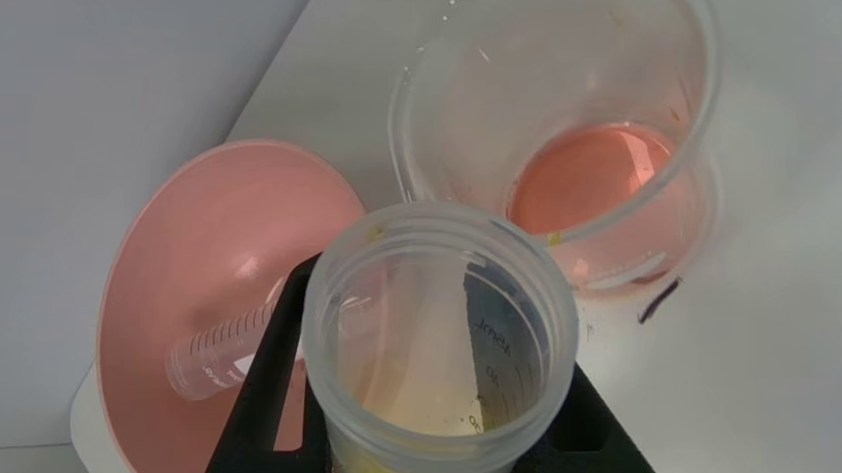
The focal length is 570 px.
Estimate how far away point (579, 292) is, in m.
0.231
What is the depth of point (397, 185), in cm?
28.4
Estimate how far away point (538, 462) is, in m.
0.076
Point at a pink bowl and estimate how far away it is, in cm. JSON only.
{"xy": [249, 209], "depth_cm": 26.9}
